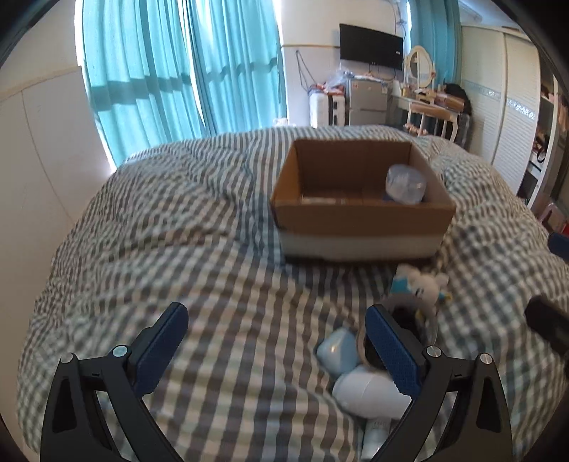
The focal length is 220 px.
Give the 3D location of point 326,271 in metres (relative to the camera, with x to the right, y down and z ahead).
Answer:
(0.067, 0.037, 0.284)

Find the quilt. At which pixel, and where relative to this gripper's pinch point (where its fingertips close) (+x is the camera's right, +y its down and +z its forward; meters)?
(213, 266), offset (-0.067, -0.010, 0.095)

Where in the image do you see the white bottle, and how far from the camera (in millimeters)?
[369, 393], 139 millimeters

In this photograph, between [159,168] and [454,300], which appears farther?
[159,168]

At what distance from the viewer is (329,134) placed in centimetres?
59.2

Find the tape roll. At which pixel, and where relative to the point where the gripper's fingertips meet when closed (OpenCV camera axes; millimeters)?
[432, 327], offset (155, 48, 34)

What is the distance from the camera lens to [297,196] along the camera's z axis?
0.364 m

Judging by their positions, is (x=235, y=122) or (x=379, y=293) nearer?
(x=379, y=293)

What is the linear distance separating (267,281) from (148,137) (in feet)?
4.441

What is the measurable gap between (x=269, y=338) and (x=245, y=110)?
8.047ft

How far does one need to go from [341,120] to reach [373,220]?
1910 millimetres

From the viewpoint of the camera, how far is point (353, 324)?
229 millimetres

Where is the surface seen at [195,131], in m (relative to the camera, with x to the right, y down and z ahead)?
(-0.784, -1.086, 1.811)

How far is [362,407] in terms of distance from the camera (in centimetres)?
13.7

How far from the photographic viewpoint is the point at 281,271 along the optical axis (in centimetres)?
26.5

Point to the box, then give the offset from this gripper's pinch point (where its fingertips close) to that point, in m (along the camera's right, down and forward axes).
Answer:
(359, 213), offset (0.087, -0.067, 0.085)

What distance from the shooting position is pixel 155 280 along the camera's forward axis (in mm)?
192

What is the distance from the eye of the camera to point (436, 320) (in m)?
0.164

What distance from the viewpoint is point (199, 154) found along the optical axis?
0.599m

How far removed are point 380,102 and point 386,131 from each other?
60.69 inches

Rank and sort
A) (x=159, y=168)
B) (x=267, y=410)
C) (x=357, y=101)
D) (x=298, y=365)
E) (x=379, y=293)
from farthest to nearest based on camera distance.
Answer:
1. (x=357, y=101)
2. (x=159, y=168)
3. (x=379, y=293)
4. (x=298, y=365)
5. (x=267, y=410)
